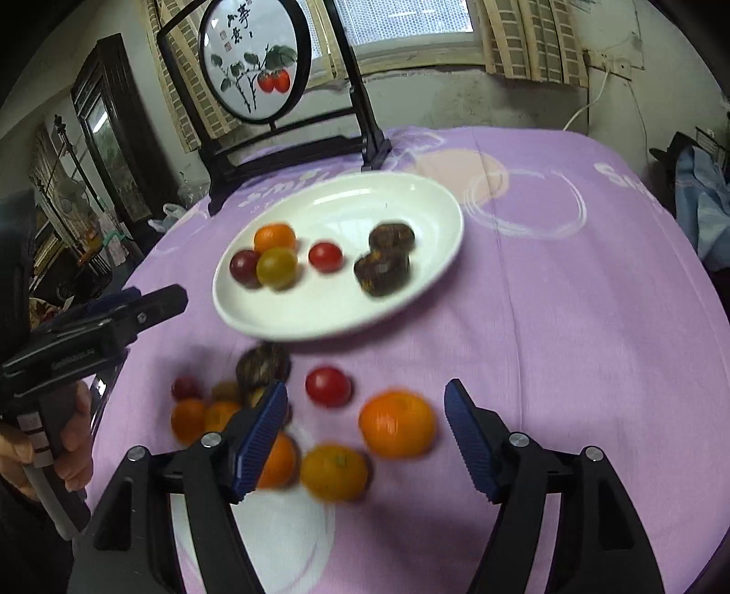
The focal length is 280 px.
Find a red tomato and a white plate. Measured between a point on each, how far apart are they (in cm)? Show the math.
Red tomato: at (327, 386), depth ≈ 16.7 cm
White plate: at (329, 311), depth ≈ 22.8 cm
Gap in the image plane ≈ 4.7 cm
Depth gap = 22.8 − 16.7 = 6.1 cm
Total distance = √(gap in the image plane² + depth gap²) = √(4.7² + 6.1²) = 7.7 cm
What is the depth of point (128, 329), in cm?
10.1
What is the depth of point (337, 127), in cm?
92.9
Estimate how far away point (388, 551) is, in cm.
11.3
